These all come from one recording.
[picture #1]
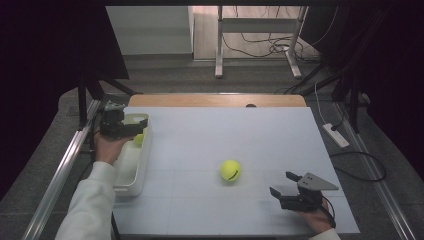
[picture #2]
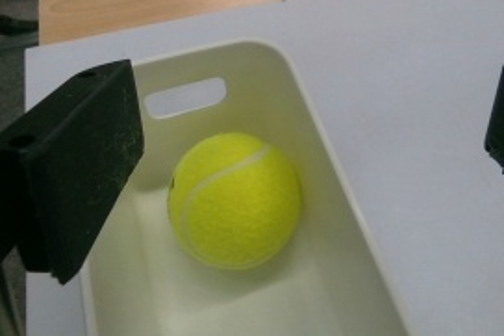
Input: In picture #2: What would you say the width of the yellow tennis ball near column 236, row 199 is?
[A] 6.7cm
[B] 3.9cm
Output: A
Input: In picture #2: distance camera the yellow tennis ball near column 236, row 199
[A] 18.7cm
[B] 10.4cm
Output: A
